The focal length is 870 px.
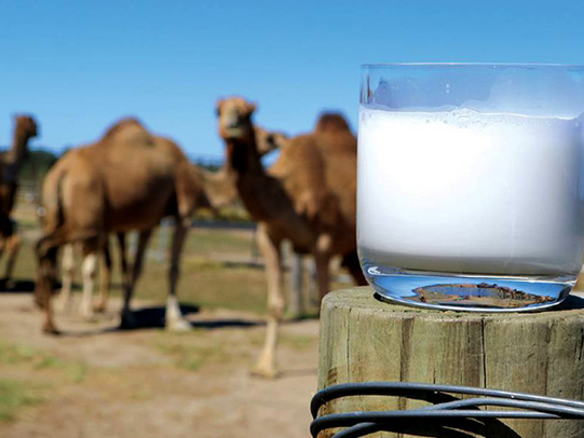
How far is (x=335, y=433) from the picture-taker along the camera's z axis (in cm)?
125

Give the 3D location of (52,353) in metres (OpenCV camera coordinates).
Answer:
(-2.22, 1.24, 7.97)

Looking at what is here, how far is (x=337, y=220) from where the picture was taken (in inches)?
279

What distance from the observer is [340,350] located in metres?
1.24

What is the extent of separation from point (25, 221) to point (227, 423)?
2302cm

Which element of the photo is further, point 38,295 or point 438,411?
point 38,295

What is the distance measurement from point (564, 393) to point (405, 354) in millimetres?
222

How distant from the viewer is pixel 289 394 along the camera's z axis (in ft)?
21.9

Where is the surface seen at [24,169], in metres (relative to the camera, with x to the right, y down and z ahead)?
(-13.61, -2.50, 43.81)

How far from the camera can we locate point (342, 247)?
7.22 metres

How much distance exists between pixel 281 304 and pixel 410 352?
5.99m

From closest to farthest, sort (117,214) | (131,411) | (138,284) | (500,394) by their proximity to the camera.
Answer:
(500,394), (131,411), (117,214), (138,284)

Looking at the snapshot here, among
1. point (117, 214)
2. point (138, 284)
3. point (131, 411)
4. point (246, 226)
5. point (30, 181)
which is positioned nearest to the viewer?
point (131, 411)

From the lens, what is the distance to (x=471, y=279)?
1242mm

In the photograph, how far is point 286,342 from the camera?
896cm

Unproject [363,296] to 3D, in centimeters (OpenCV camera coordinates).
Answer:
(12, 13, 141)

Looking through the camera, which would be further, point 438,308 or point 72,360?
point 72,360

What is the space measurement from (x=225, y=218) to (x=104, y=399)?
820 inches

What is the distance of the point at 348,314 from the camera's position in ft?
4.04

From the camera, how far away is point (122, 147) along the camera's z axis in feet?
31.4

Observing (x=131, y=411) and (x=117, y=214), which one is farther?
(x=117, y=214)

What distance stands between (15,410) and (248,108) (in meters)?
2.86

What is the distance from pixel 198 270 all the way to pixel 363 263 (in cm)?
1442
